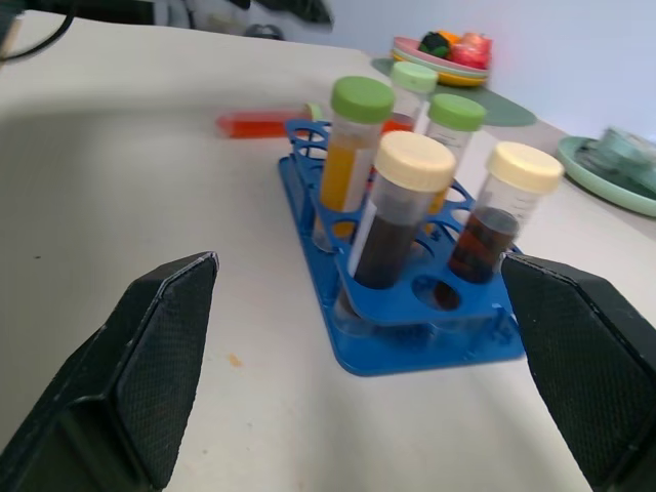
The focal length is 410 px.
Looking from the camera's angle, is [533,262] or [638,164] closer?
[533,262]

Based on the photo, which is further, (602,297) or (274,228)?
(274,228)

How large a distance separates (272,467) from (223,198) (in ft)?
0.683

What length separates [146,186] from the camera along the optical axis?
314 mm

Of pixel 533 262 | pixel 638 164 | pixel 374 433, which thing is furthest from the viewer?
pixel 638 164

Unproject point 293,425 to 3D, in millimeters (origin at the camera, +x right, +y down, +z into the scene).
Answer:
(-14, 84, 186)

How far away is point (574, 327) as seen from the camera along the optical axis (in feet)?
0.239

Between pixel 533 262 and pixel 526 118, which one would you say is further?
pixel 526 118

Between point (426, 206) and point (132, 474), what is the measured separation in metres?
0.149

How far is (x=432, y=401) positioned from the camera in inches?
8.31

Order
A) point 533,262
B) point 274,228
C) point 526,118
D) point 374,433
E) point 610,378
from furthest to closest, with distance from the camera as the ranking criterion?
point 526,118 > point 274,228 > point 374,433 > point 533,262 > point 610,378

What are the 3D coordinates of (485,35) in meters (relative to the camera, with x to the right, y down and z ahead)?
(0.320, -0.416, 0.802)

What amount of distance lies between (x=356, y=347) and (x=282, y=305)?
0.052m

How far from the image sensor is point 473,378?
9.00 inches

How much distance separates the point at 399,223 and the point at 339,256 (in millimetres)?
48

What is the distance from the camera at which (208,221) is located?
0.965 ft

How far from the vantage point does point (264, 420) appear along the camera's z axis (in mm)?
185

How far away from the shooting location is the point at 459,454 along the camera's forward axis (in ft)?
0.623

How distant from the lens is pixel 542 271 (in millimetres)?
83

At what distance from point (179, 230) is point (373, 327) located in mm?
150

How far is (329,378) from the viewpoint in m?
0.210

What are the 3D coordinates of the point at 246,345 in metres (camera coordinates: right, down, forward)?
(-0.042, 0.055, 0.216)
